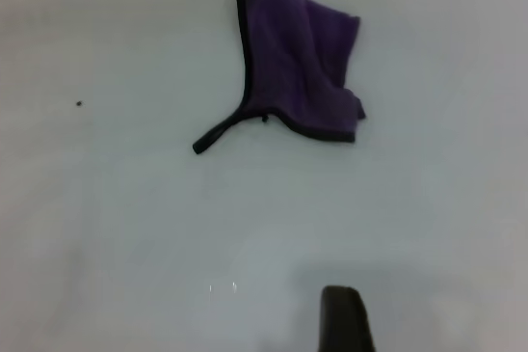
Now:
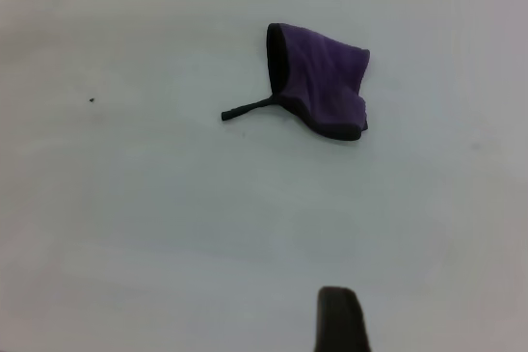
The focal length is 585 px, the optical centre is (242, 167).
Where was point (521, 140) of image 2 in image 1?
out of view
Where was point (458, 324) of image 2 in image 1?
out of view
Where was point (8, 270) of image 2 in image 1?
[17, 318]
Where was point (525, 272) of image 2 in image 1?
out of view
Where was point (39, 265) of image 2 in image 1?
[49, 311]
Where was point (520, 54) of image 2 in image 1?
out of view
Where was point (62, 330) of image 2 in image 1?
out of view
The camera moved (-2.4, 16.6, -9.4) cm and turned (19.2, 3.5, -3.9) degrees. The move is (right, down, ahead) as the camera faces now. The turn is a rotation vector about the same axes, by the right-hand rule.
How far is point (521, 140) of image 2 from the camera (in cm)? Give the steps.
In image 1: out of view, so can't triangulate
Depth by eye ≈ 56.0 cm
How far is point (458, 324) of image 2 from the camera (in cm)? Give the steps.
In image 1: out of view, so can't triangulate
Depth by eye ≈ 47.0 cm
